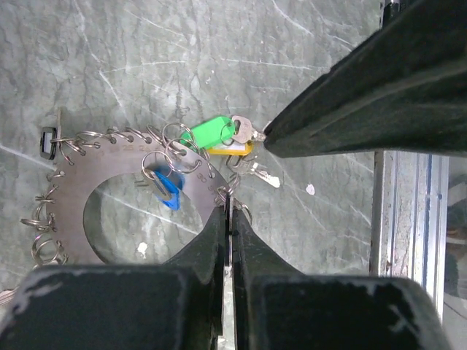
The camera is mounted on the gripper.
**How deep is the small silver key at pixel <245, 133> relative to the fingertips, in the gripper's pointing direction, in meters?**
around 0.111 m

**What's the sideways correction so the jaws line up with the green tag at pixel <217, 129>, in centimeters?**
left by 1.5 cm

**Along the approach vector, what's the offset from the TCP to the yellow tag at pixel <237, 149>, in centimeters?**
around 9.7 cm

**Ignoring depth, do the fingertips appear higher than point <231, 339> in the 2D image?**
yes

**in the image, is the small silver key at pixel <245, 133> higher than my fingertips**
yes

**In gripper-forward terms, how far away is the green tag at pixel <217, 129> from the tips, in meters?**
around 0.105 m

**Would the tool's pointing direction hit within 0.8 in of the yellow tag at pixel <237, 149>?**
no

